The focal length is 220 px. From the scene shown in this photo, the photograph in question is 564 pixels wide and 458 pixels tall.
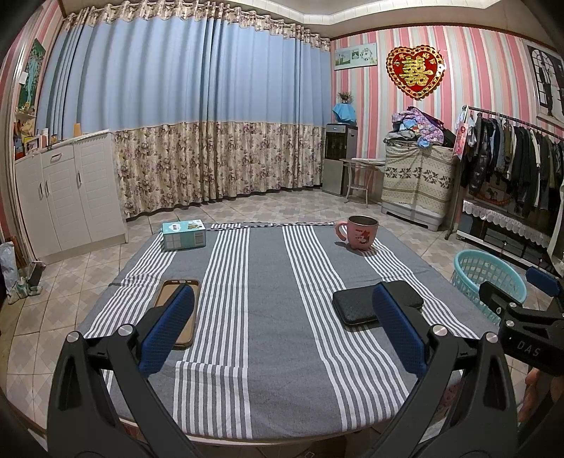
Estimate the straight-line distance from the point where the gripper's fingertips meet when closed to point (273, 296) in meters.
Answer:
0.240

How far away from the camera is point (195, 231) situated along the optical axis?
1.615 ft

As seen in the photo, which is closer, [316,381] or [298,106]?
[316,381]

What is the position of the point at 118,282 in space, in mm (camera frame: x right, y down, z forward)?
(-330, 117, 337)

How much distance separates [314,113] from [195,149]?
179.3 centimetres

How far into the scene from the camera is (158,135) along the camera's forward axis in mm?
1859

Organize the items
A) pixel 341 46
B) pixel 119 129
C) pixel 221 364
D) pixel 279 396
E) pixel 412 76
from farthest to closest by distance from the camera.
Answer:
pixel 341 46 > pixel 412 76 > pixel 119 129 > pixel 221 364 > pixel 279 396

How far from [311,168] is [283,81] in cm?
133.9

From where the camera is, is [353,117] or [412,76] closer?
[412,76]

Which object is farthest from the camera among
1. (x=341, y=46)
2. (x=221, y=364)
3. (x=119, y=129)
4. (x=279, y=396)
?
(x=341, y=46)

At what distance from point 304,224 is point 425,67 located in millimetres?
2748

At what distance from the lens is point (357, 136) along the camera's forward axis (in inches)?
112.05

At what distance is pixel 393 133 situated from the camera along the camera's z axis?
197.5 cm

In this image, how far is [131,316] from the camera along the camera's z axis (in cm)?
26.3

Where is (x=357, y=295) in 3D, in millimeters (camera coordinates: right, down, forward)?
(123, 117, 329)

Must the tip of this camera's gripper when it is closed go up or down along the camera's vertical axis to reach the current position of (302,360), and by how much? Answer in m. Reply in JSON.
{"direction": "down", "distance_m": 0.136}

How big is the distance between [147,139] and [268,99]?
5.077 feet

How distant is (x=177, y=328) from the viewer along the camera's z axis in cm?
8.5

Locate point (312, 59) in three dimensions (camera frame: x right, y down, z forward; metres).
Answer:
(0.452, -2.458, 2.560)

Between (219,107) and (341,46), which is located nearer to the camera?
(219,107)

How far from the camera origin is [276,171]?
9.551ft

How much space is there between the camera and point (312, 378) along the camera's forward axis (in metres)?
0.203

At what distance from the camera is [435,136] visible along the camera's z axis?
1.650 meters

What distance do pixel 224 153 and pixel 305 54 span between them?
1.926m

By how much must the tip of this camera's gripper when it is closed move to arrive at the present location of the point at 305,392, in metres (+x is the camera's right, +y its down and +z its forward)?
(0.025, 0.149, 0.054)

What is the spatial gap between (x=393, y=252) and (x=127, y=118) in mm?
2409

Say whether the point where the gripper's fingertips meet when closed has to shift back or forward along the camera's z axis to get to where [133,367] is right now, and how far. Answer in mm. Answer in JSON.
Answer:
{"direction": "back", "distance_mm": 86}
